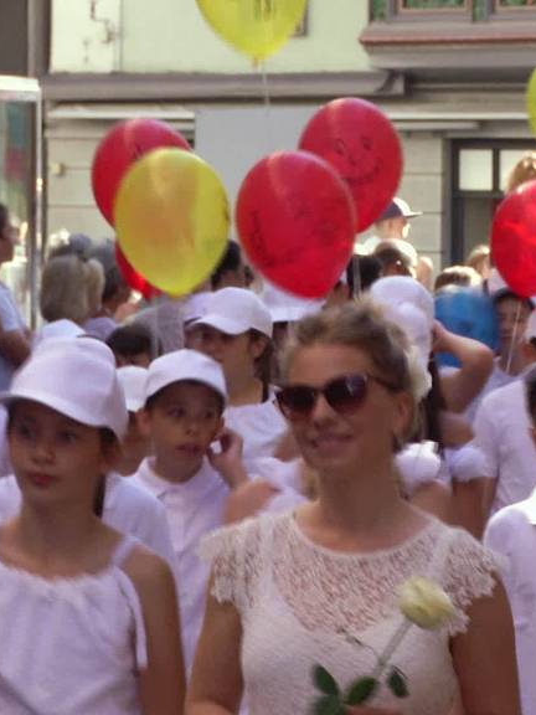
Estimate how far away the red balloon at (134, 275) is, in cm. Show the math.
Endpoints: (115, 246), (157, 295)
Physical size ≈ 29.7 cm
Size in the image = sqrt((157 - 115)^2 + (295 - 246)^2) = 65 px
Focal length ≈ 2760 px
Distance from the camera = focal length * physical size / size in the image = 2760 * 29.7 / 65 = 1261.1 cm
